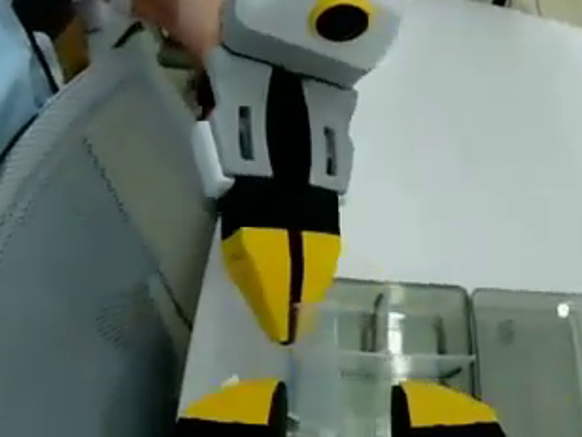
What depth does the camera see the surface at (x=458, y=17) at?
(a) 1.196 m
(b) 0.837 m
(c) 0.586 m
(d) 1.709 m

c

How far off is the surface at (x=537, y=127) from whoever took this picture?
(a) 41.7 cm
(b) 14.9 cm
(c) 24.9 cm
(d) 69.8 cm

a

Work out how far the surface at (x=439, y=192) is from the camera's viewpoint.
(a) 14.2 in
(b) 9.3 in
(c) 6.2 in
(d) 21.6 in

a

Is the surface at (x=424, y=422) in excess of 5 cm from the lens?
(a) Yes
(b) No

a

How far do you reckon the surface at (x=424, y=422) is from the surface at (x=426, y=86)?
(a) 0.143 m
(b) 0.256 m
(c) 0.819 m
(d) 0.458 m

d

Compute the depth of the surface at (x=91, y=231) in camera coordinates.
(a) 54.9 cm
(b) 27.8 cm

b

